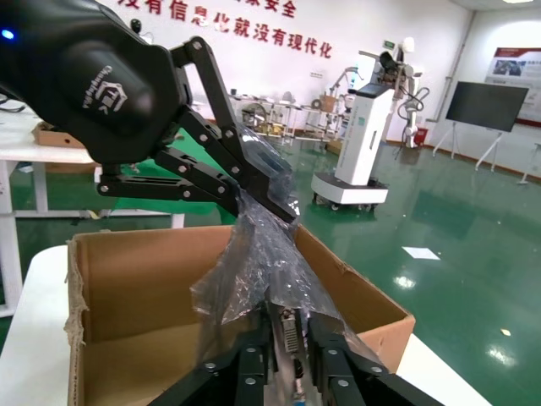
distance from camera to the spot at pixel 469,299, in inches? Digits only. 84.0
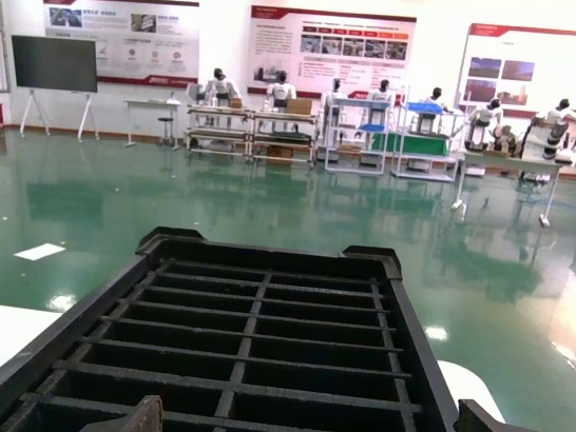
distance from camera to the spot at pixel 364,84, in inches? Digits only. 266.5
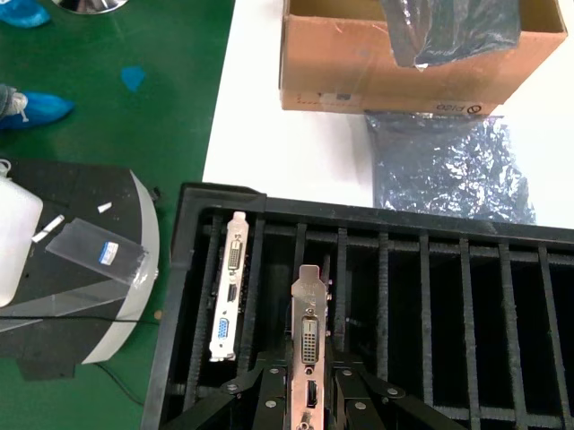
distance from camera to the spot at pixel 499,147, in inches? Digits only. 19.3
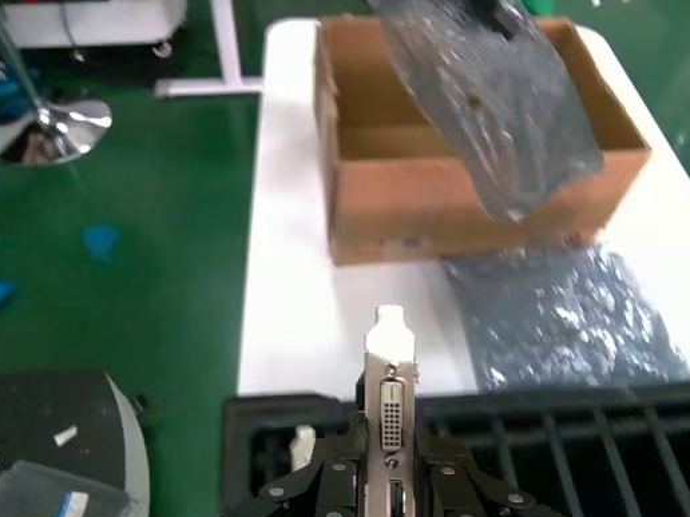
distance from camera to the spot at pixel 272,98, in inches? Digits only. 30.2
